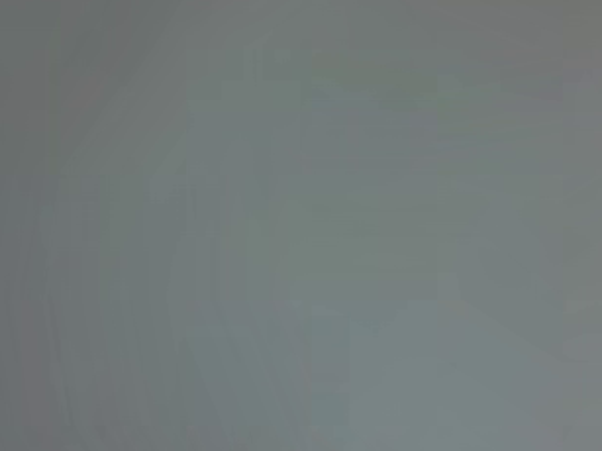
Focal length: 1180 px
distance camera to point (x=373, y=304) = 21 cm
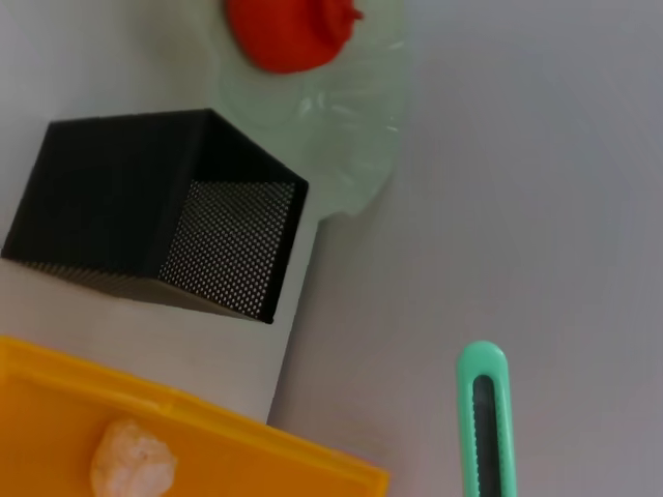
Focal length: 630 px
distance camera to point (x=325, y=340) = 46 cm
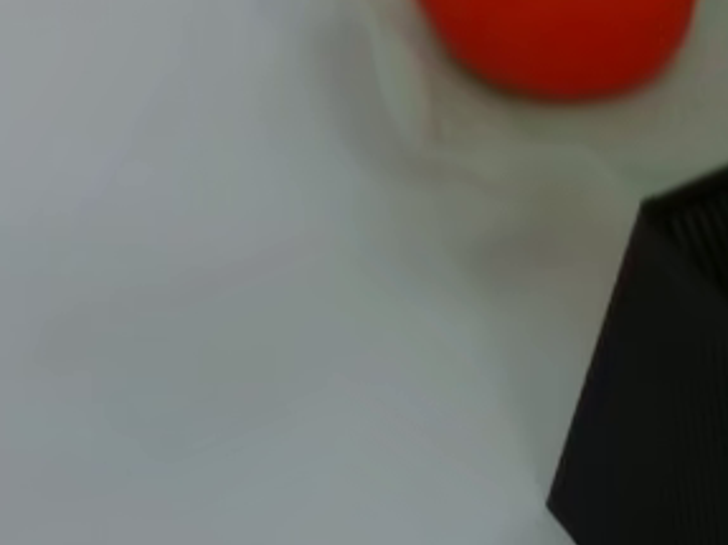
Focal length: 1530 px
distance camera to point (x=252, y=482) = 37 cm
